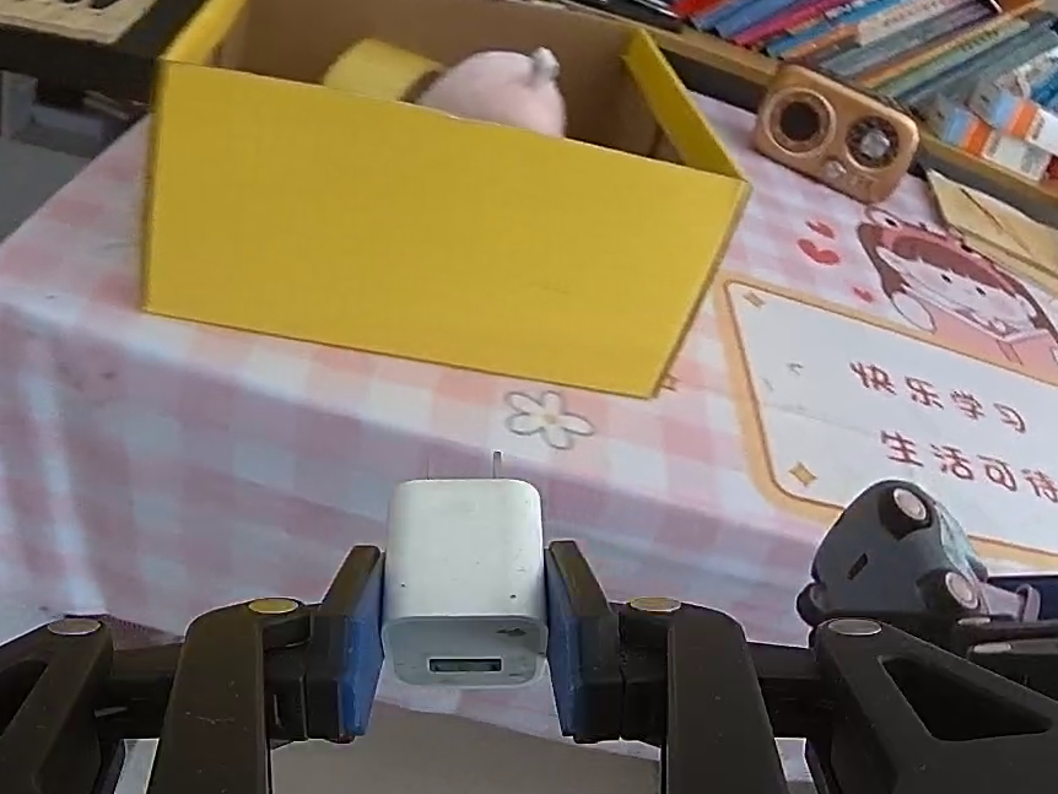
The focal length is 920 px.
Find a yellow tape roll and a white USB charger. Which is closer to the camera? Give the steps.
Yellow tape roll: at (373, 69), depth ≈ 47.2 cm
White USB charger: at (465, 578), depth ≈ 13.5 cm
Comparison: 13.5 < 47.2
Closer: white USB charger
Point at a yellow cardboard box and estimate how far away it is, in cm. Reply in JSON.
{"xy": [435, 235], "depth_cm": 36.9}
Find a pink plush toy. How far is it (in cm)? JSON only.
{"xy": [508, 87], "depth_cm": 43.6}
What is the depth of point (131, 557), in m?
0.447
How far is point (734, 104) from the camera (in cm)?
89.5
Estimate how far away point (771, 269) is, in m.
0.585
